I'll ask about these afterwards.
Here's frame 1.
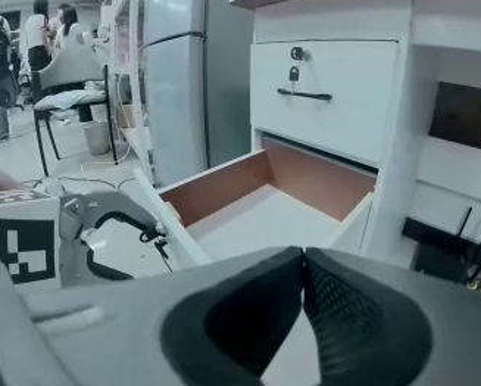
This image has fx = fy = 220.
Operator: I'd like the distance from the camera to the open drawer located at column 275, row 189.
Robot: Approx. 53.9 centimeters.
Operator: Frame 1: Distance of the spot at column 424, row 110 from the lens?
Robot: Approx. 35.9 centimeters.
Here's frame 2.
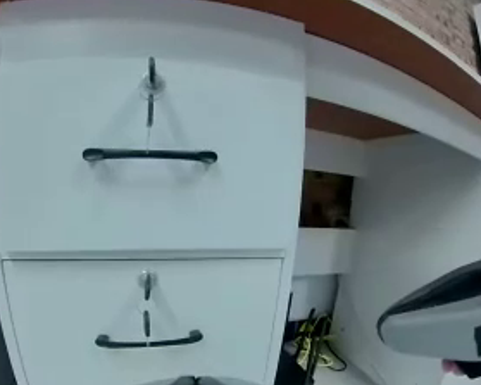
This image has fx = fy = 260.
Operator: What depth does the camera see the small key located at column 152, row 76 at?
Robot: Approx. 20.6 centimeters.
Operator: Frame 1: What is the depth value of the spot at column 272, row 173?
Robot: Approx. 52.7 centimeters.
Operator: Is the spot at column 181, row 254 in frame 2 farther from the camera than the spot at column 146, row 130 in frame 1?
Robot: No.
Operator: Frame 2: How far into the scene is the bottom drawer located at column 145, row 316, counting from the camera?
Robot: Approx. 22.7 centimeters.
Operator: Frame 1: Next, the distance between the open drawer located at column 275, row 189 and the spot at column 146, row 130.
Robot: Approx. 85.0 centimeters.
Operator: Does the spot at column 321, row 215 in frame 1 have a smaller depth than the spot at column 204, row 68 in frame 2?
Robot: No.
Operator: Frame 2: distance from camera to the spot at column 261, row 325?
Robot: Approx. 28.0 centimeters.
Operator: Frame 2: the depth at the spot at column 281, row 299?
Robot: Approx. 28.7 centimeters.
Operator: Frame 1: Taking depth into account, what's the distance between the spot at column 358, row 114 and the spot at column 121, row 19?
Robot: Approx. 179.2 centimeters.
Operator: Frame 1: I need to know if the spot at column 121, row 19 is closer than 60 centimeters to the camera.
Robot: No.
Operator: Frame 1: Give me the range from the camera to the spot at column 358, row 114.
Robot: Approx. 27.3 centimeters.
